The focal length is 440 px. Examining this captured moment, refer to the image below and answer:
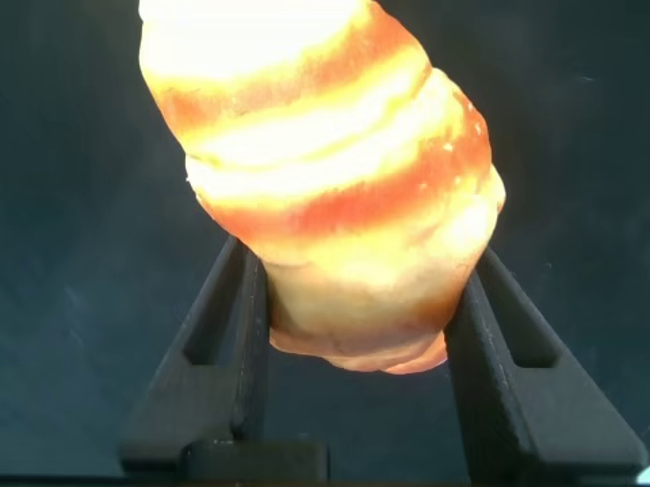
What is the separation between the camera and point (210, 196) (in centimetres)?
9.0

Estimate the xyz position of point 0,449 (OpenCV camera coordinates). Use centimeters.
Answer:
(-15.0, 9.6, 19.9)

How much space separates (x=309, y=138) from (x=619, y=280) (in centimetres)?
20.7

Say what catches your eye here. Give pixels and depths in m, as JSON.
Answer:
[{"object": "golden croissant", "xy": [322, 149], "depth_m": 0.081}]

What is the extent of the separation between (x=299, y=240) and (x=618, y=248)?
190mm

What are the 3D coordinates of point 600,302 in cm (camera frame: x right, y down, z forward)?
(13.9, 3.0, 22.2)

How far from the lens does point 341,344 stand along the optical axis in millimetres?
103

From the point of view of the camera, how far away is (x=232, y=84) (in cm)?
7.7

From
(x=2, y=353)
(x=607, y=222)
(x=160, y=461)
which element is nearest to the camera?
(x=160, y=461)

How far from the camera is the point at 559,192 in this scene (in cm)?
19.4

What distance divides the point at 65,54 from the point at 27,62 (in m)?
0.012

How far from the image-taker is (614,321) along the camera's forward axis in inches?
9.00

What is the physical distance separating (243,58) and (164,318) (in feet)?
0.452

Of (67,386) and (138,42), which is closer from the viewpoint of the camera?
(138,42)

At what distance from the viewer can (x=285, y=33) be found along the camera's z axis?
0.074 metres

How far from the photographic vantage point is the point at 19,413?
0.193m

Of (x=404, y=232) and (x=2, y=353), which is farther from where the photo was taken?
(x=2, y=353)

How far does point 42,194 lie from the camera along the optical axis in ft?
0.518
